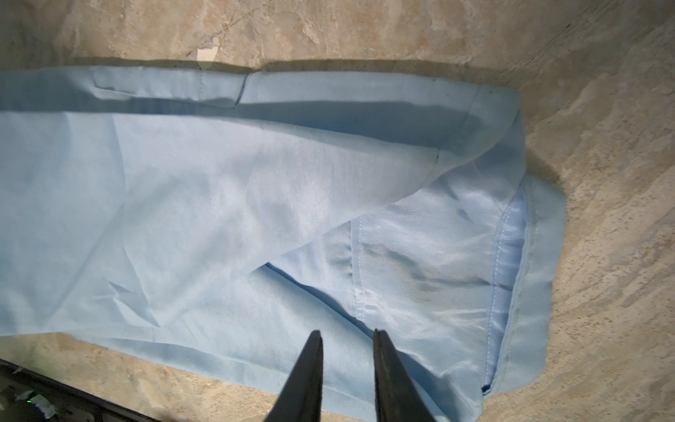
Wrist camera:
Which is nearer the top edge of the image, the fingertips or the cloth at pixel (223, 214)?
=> the cloth at pixel (223, 214)
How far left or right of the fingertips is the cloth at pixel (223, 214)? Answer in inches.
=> left by 3.4 inches
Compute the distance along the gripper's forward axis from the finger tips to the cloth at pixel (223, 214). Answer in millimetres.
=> approx. 89 millimetres
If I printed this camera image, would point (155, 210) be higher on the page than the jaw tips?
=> yes
